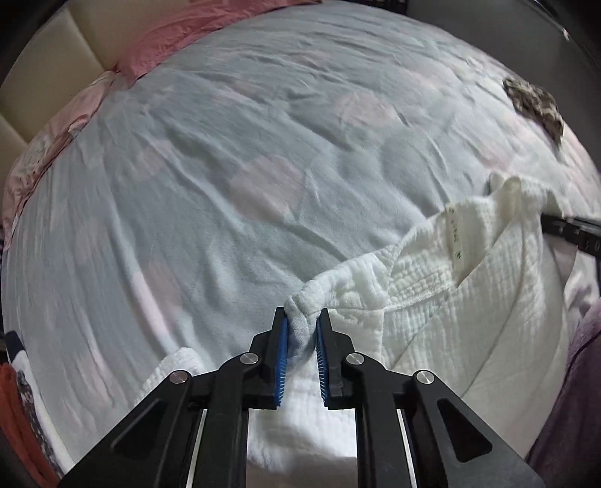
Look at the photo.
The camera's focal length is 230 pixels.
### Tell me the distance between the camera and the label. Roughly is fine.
It's 16cm away.

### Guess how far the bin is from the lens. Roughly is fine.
I can't see the bin here.

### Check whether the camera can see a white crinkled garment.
Yes.

